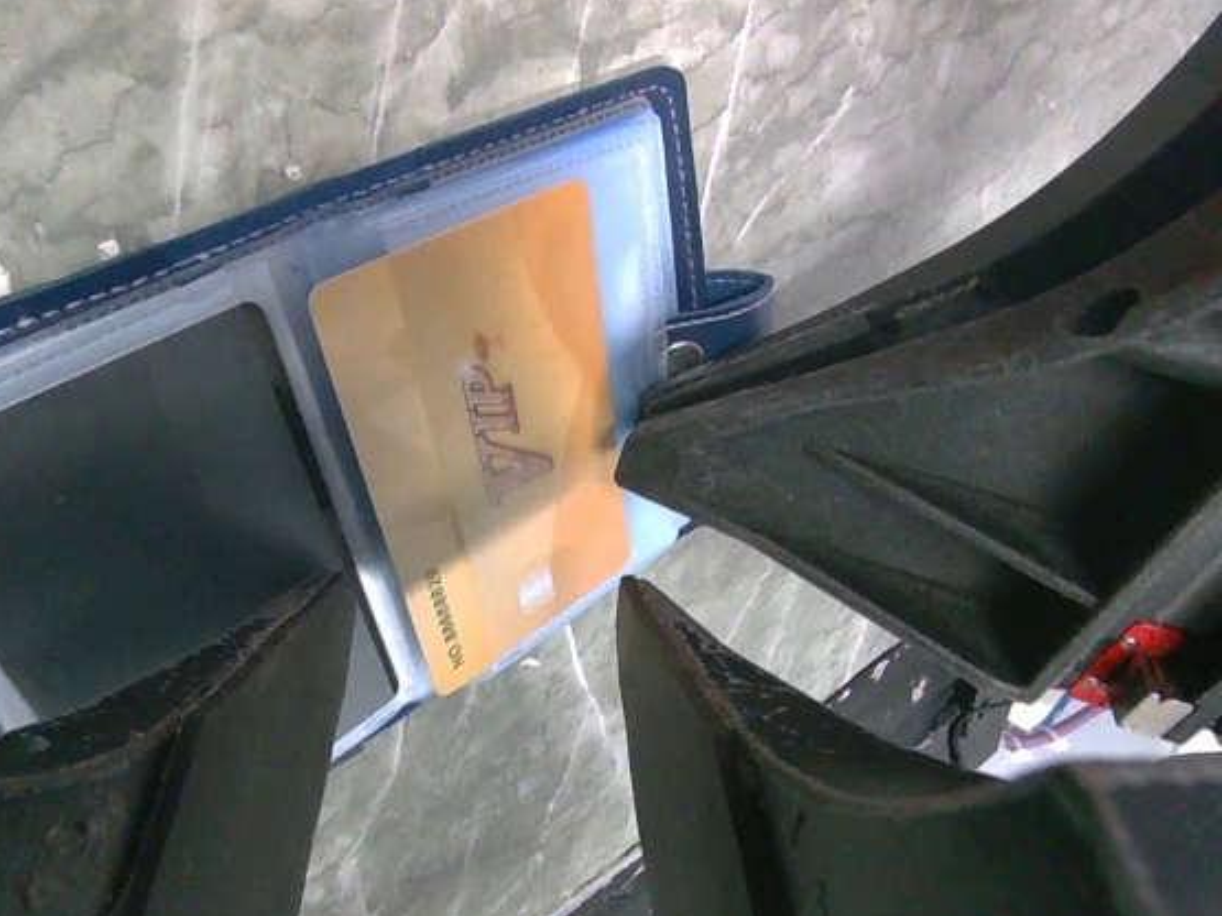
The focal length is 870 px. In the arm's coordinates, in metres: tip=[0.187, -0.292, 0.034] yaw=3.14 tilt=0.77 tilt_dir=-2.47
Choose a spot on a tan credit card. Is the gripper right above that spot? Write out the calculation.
Tan credit card: pixel (465, 337)
Going straight down, the gripper lands at: (469, 563)
Offset right in the image ≈ -0.001 m
Offset up in the image ≈ 0.043 m
Image right, in the arm's axes = (cos(yaw), sin(yaw)) = (cos(3.14), sin(3.14)) = (-1.000, 0.002)
Image up, in the arm's axes = (-sin(yaw), cos(yaw)) = (-0.002, -1.000)
Move = offset right * image right + offset up * image up = -0.001 * (-1.000, 0.002) + 0.043 * (-0.002, -1.000) = (0.001, -0.043) m
Target = tip + move = (0.187, -0.292) + (0.001, -0.043) = (0.188, -0.335) m
Length of the move = sqrt(0.001^2 + (-0.043)^2) = 0.043 m
Lined up (within 0.02 m)? 0.043 >= 0.02, so no
